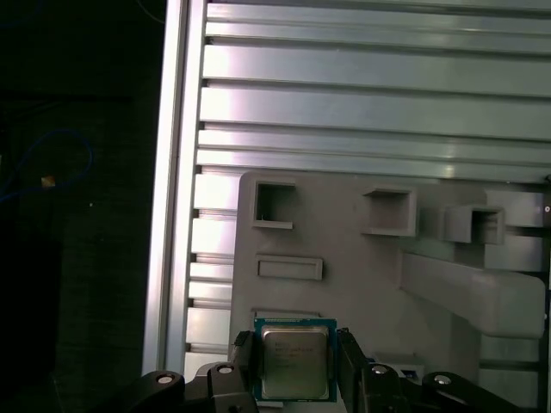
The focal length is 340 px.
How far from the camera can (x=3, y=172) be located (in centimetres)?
118.9

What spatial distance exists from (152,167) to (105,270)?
39.4cm

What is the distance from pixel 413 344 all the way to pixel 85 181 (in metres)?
1.215

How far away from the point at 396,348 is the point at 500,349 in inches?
3.77

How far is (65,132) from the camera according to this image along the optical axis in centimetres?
119.8

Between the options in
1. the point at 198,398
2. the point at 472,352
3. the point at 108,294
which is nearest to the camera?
the point at 198,398

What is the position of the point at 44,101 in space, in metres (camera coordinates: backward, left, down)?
(-1.207, 0.830, -0.390)

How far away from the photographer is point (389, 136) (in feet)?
1.010

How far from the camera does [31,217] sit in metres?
1.182

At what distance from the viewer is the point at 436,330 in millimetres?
294

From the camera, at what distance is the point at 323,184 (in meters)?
0.299

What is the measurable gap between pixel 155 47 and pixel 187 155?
1.101 m

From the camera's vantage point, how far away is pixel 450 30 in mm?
310

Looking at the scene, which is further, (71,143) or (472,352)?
(71,143)

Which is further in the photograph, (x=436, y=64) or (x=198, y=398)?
(x=436, y=64)

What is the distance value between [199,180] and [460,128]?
0.791ft

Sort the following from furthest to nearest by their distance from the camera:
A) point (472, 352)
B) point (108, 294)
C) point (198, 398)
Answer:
point (108, 294), point (472, 352), point (198, 398)

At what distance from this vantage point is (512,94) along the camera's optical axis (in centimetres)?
30.5

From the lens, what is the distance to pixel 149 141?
119.4cm

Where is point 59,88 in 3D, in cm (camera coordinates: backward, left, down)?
(-120.4, 77.2, -43.8)

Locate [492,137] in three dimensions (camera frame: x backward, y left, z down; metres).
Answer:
(-0.306, -0.196, -0.067)

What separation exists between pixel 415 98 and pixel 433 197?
0.092m

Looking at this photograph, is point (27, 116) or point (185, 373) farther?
point (27, 116)
